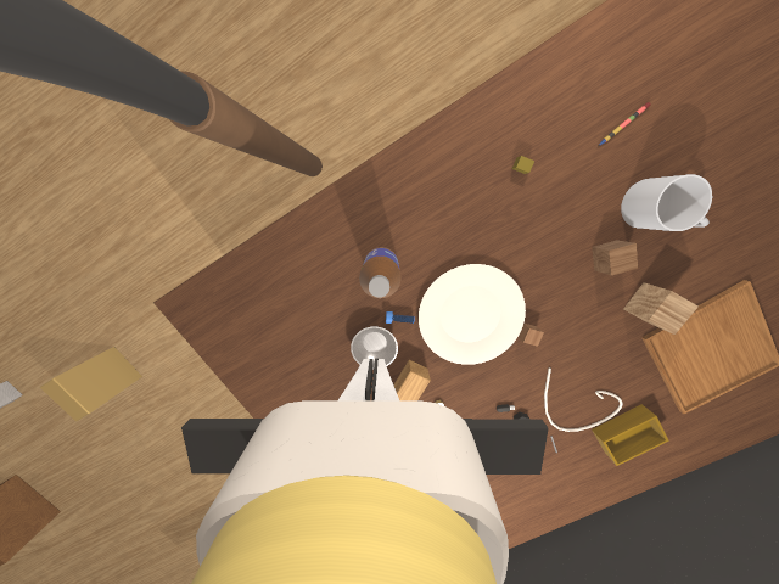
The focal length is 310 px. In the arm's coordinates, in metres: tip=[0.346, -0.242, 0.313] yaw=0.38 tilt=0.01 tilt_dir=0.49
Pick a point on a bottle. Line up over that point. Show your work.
Bottle: pixel (380, 273)
Where the gripper would land: (382, 266)
Gap right in the picture ≈ -0.003 m
Gap up in the picture ≈ -0.007 m
Picture right, in the arm's axes = (cos(yaw), sin(yaw)) = (cos(0.38), sin(0.38)) = (0.929, 0.371)
Picture up, in the arm's axes = (-sin(yaw), cos(yaw)) = (-0.371, 0.929)
Move = gap right · picture right + gap up · picture up = -0.003 · (0.929, 0.371) + (-0.007) · (-0.371, 0.929) = (0.000, -0.008) m
Target = tip + move = (0.346, -0.242) + (0.000, -0.008) = (0.346, -0.250) m
Length of the move = √(0.000² + (-0.008)²) = 0.008 m
Lined up before the move (within 0.02 m)? 0.008 < 0.02, so yes
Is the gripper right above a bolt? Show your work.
Bolt: pixel (398, 318)
Where the gripper would land: (382, 266)
Gap right in the picture ≈ 0.029 m
Gap up in the picture ≈ -0.131 m
Picture right, in the arm's axes = (cos(yaw), sin(yaw)) = (cos(0.38), sin(0.38)) = (0.929, 0.371)
Picture up, in the arm's axes = (-sin(yaw), cos(yaw)) = (-0.371, 0.929)
Move = gap right · picture right + gap up · picture up = 0.029 · (0.929, 0.371) + (-0.131) · (-0.371, 0.929) = (0.076, -0.111) m
Target = tip + move = (0.346, -0.242) + (0.076, -0.111) = (0.422, -0.353) m
Length of the move = √(0.076² + (-0.111)²) = 0.135 m
Lined up (within 0.02 m)? 0.135 ≥ 0.02, so no
